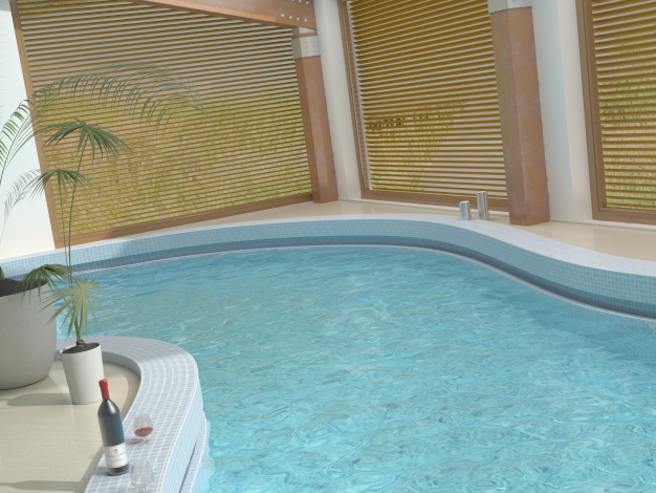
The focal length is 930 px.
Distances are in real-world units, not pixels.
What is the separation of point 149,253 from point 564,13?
6.19m

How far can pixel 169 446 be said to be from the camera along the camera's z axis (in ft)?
14.5

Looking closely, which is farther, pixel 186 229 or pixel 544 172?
pixel 186 229

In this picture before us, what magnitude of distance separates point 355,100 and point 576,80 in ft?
16.1

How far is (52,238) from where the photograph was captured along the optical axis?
1281cm

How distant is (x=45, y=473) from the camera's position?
4476mm

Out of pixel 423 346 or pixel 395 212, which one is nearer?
pixel 423 346

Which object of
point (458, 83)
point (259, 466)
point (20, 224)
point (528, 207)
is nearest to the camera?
point (259, 466)

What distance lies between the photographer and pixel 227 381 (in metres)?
6.52

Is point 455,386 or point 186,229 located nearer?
point 455,386

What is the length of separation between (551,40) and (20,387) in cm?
612

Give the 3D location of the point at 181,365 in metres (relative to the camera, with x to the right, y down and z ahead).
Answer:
(-0.92, 0.75, 5.81)

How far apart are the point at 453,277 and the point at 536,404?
3692 mm

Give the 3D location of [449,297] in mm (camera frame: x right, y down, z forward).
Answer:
(1056, 446, 8178)

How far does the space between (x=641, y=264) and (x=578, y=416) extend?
2261mm

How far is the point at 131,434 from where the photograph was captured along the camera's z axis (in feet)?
15.2

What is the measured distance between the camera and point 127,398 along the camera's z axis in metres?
5.55

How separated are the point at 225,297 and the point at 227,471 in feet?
15.1

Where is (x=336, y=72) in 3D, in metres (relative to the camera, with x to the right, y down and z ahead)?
(0.13, -2.55, 13.76)

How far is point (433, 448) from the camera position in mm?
4864

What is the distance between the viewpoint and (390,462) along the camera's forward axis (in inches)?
187

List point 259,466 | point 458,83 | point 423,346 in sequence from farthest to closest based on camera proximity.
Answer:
point 458,83, point 423,346, point 259,466

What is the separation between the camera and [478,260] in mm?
9611
